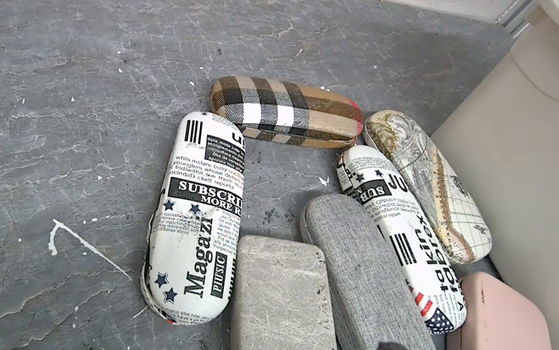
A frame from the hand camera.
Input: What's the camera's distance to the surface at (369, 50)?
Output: 54.6 cm.
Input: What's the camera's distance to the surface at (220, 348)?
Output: 25.2 cm.
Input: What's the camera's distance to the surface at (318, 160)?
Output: 39.1 cm.
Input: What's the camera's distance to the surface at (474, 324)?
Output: 32.1 cm.
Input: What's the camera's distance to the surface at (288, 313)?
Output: 25.2 cm.
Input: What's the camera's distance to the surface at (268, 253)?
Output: 26.8 cm.
